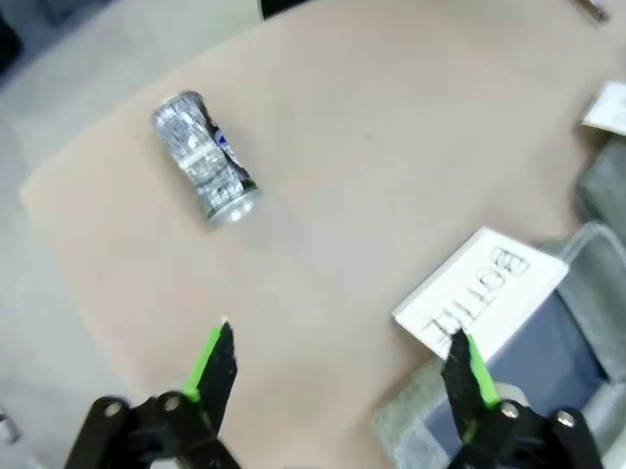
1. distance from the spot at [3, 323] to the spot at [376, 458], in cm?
Around 137.1 centimeters.
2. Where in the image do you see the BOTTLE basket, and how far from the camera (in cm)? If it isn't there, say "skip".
[602, 260], 31.4 centimeters
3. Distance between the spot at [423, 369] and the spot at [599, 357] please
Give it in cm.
Around 24.0 centimeters.
